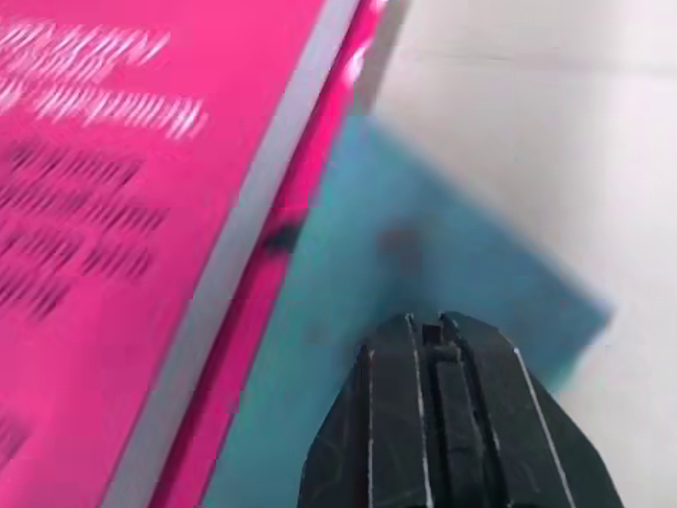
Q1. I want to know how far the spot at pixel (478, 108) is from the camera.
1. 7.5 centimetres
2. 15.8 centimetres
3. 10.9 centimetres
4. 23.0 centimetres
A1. 2

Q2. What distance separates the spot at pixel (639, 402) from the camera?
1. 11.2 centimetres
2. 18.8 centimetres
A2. 1

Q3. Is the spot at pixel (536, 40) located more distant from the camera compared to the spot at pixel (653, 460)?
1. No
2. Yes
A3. 2

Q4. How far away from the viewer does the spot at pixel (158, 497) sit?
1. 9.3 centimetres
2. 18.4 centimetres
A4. 1

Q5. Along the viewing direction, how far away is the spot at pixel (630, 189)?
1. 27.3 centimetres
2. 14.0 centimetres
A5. 2

